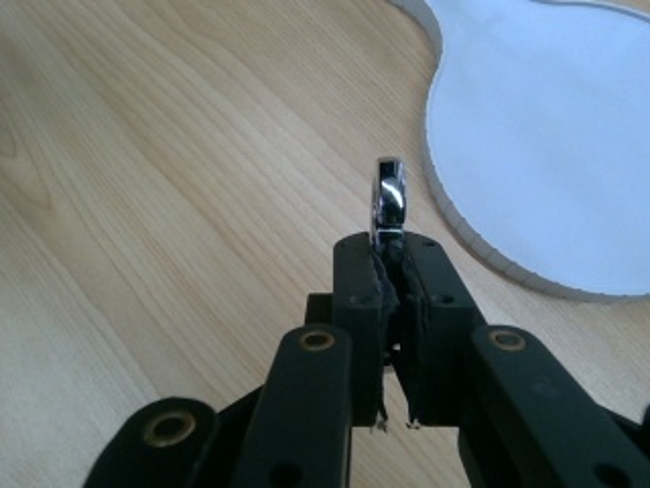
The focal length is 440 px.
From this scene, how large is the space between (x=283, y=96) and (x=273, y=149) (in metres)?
0.034

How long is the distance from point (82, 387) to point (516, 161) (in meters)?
0.230

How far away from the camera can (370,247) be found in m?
0.107

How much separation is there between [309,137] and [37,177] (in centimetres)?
14.6

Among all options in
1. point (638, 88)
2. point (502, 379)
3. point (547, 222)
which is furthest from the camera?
point (638, 88)

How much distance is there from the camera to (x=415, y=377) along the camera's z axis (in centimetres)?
8.0

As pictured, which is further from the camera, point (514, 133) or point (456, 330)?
point (514, 133)

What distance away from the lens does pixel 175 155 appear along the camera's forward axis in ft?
0.785

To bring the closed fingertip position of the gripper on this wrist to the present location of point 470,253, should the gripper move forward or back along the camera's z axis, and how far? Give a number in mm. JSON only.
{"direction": "forward", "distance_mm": 100}

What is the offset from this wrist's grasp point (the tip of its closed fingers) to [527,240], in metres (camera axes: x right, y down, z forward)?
(0.079, -0.008, 0.087)

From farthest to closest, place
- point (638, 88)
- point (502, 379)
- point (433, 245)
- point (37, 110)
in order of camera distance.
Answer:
point (37, 110) > point (638, 88) > point (433, 245) > point (502, 379)

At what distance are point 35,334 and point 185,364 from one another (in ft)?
0.245

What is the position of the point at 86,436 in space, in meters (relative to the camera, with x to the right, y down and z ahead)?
(-0.105, 0.085, 0.198)

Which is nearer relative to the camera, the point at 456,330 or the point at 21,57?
the point at 456,330

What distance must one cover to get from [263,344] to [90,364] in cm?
8.0

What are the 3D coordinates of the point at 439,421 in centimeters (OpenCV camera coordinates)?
(2.1, 3.2, 7.9)

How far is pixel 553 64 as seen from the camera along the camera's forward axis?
0.752ft

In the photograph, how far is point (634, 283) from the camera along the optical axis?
0.620 ft

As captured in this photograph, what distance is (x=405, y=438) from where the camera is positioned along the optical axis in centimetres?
18.9

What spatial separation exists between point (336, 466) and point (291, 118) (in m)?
0.215

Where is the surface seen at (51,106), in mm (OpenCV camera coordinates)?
(-153, -77, 254)

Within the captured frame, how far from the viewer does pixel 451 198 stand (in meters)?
0.207

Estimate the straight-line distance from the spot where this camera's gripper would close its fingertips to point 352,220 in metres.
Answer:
0.111

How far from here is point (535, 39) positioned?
23.5 centimetres

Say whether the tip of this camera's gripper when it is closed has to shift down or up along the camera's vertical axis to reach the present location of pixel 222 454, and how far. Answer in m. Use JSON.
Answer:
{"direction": "down", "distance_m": 0.021}

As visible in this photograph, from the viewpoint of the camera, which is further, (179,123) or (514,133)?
(179,123)

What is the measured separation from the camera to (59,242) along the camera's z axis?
0.228 meters
